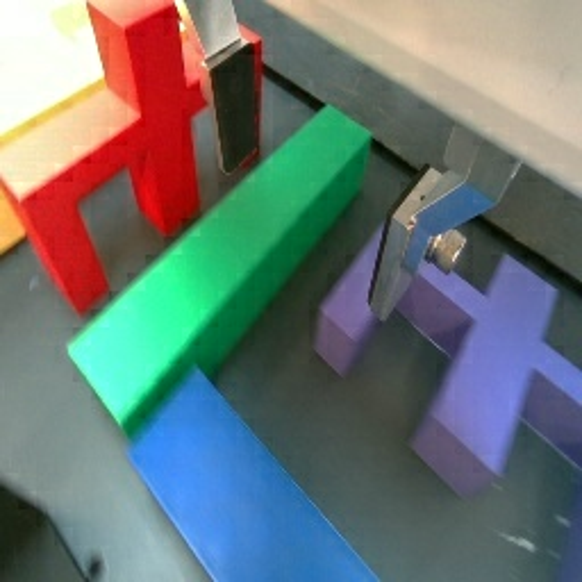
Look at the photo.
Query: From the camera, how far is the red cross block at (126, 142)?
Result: Looks like 17.6cm.
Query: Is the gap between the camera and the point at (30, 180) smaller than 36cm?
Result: yes
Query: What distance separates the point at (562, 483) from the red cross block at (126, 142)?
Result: Looks like 25.5cm.
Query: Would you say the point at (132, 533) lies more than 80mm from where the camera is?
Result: yes
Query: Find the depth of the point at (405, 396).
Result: About 19.3cm from the camera.
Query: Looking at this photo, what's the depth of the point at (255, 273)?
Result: It's roughly 18.4cm from the lens.
